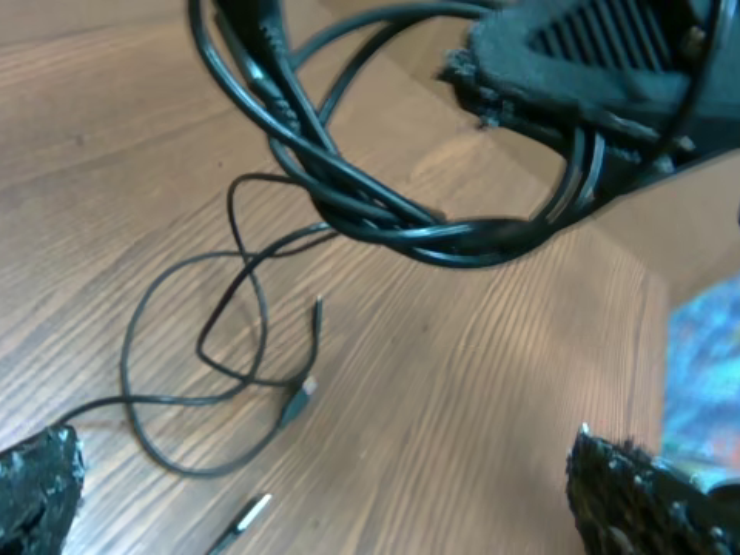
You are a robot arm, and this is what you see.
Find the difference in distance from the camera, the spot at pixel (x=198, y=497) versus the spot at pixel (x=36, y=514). 247 mm
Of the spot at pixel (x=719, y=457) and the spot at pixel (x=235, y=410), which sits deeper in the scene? the spot at pixel (x=719, y=457)
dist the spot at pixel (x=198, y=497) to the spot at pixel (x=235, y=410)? 66 mm
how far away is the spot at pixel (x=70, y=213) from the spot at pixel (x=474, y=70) 386 mm
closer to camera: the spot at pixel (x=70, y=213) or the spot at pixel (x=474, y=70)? the spot at pixel (x=474, y=70)
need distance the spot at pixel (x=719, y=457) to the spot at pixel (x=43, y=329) 1147 mm
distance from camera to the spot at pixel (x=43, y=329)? 336 mm
